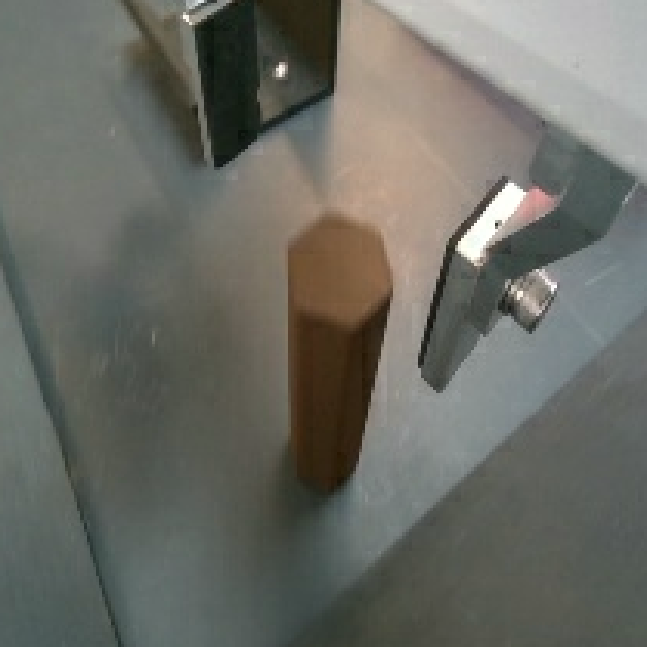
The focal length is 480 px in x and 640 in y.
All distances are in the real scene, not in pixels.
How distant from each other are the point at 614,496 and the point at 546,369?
0.286 feet

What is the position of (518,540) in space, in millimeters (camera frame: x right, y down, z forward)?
(69, 57, 172)

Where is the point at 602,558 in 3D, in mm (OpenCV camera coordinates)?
(86, 54, 150)

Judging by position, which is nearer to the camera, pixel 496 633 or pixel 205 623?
pixel 496 633

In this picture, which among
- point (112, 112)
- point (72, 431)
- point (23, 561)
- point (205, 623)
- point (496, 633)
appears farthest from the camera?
point (112, 112)

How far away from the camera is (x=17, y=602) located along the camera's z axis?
0.525ft

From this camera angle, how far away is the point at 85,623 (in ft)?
0.562

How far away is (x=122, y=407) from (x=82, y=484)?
0.104 ft

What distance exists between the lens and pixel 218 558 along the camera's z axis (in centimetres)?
20.2

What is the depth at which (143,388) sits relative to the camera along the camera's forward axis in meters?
0.234

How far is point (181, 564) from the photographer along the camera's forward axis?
200mm

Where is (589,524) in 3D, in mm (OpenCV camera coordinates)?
(89, 50, 163)

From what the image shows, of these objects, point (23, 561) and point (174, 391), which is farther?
point (174, 391)

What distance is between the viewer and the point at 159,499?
211 mm

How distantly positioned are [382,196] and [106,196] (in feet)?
0.550

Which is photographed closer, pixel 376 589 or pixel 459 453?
pixel 376 589

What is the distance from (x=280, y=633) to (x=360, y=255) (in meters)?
0.121

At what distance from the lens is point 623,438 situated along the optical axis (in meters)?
0.189

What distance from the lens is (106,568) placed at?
0.198 metres

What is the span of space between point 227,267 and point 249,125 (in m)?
0.111

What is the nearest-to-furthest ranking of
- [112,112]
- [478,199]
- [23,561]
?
[23,561] < [478,199] < [112,112]

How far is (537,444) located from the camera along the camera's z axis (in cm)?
21.0

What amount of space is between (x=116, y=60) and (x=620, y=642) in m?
0.379
